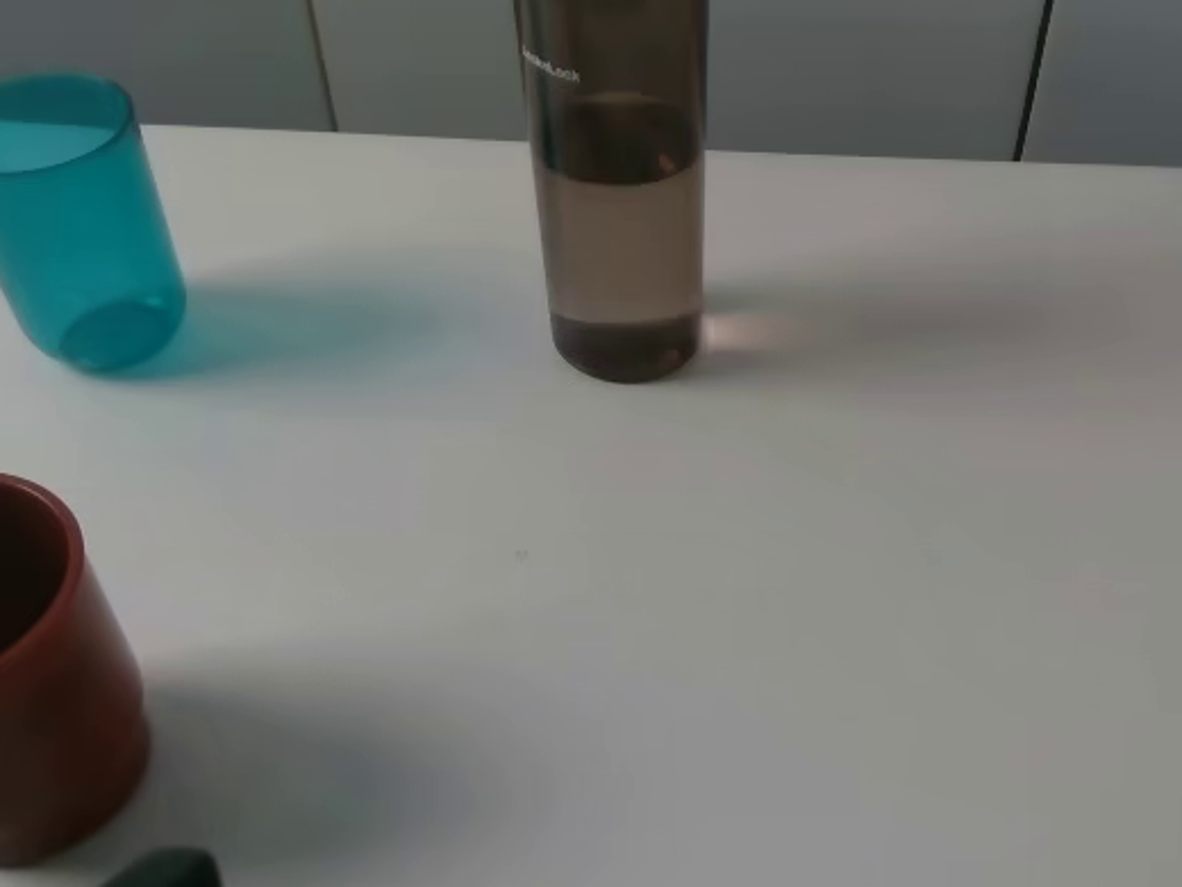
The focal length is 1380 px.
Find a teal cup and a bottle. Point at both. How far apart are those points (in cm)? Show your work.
Teal cup: pixel (80, 246), depth ≈ 49.9 cm
Bottle: pixel (614, 55), depth ≈ 44.3 cm
Gap across the image ≈ 20.1 cm
Depth gap = 49.9 − 44.3 = 5.6 cm
Total distance = √(gap across the image² + depth gap²) = √(20.1² + 5.6²) = 20.9 cm
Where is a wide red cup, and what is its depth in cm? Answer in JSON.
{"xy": [64, 685], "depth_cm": 36.0}
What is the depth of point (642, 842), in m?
0.41
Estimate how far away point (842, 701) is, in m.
0.44
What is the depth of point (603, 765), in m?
0.42
